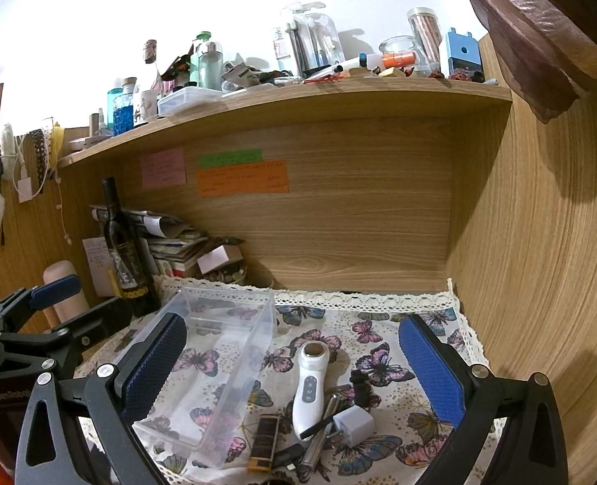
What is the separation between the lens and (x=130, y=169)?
536 mm

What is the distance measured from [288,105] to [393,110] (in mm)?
154

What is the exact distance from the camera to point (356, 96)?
8.94 inches

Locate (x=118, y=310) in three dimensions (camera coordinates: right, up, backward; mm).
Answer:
(-99, -37, -110)

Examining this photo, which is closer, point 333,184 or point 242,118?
point 242,118

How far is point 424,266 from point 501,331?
0.26 meters

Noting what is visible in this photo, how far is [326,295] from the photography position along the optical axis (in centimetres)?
44.5

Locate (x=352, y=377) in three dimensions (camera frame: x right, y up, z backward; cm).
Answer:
(7.0, -17.2, -28.9)

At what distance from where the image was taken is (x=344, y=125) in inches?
16.04

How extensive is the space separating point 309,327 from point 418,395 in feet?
0.68

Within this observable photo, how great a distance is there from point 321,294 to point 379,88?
0.34 meters

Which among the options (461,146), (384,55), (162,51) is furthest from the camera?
(162,51)

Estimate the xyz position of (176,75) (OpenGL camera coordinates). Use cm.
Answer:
(-23.5, 32.9, -37.8)

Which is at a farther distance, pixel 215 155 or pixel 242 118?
pixel 215 155

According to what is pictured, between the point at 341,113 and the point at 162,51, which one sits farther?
the point at 162,51

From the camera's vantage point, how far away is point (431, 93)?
0.20 meters

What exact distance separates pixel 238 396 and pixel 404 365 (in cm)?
21.6

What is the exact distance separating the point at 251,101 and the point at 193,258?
356 millimetres

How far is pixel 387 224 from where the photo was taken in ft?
1.49

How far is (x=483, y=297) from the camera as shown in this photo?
269mm

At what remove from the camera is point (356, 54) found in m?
0.37

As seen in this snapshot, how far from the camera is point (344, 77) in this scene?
0.675 ft

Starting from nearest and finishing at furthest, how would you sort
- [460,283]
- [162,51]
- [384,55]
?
[384,55]
[460,283]
[162,51]
